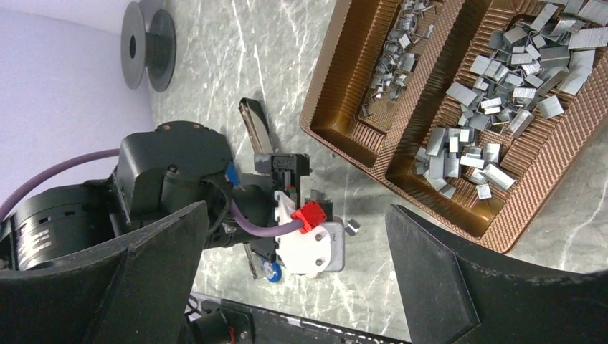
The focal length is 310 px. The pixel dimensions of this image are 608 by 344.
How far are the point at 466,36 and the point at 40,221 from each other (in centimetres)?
34.9

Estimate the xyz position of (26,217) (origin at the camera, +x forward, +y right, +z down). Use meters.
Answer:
(0.212, -0.195, 0.032)

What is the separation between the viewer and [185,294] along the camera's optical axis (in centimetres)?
12.1

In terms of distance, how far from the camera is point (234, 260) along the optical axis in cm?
59.9

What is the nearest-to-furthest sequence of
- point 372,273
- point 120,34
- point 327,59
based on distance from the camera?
1. point 327,59
2. point 372,273
3. point 120,34

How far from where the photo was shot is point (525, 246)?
25.6cm

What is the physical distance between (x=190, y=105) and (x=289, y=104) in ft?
1.092

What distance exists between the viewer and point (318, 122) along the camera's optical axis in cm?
36.1

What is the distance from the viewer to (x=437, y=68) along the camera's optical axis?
25.6 cm

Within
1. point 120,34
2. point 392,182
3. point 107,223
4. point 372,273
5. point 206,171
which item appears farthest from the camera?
point 120,34

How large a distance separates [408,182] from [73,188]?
0.279m

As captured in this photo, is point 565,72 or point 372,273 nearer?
point 565,72

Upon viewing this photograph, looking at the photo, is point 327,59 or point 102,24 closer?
point 327,59

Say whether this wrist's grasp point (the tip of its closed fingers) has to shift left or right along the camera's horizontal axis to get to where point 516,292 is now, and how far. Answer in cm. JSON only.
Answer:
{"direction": "right", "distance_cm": 4.3}

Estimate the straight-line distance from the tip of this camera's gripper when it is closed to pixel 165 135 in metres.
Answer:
0.119

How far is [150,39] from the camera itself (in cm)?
70.6

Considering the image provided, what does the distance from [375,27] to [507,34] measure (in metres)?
0.131

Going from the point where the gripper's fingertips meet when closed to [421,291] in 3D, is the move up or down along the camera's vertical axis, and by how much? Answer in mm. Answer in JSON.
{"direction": "down", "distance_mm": 21}

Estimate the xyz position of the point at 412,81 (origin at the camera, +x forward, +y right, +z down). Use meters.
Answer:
(0.266, 0.088, -0.076)

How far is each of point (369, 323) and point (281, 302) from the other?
173mm

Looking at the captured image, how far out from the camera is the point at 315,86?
0.344m

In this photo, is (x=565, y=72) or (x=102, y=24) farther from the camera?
(x=102, y=24)

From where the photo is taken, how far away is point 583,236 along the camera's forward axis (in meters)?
0.229

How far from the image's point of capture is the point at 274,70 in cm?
46.9

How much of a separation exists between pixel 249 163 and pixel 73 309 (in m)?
0.474

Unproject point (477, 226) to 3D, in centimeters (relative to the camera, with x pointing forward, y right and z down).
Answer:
(25.3, 13.7, 4.6)

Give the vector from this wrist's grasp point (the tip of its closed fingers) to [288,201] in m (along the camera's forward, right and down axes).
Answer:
(0.136, -0.014, 0.010)
